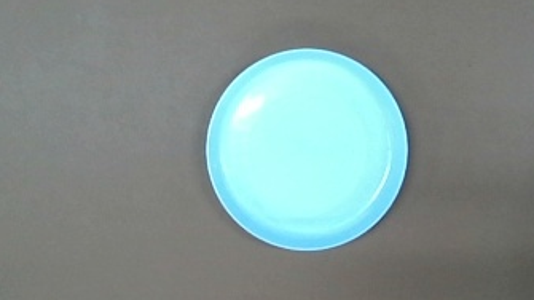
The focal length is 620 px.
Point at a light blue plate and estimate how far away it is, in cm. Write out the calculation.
Pixel: (306, 149)
Opposite edges: (307, 48), (307, 251)
Apparent span = 251 − 48 = 203 px
True span ≈ 18.8 cm
Depth = focal length × true span ÷ apparent span = 620 × 18.8 ÷ 203 = 57.4 cm
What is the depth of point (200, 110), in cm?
58.7
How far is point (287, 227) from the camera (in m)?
0.591
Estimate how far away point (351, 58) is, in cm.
58.0
